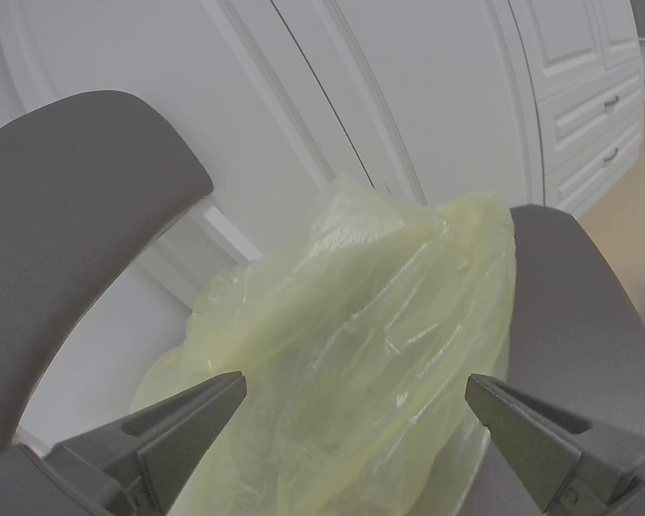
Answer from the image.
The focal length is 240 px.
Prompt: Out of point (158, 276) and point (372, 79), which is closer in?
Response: point (372, 79)

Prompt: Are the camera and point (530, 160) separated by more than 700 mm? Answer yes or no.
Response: no

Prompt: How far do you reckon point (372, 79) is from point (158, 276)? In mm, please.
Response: 473 mm

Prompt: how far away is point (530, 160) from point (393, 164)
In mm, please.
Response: 345 mm

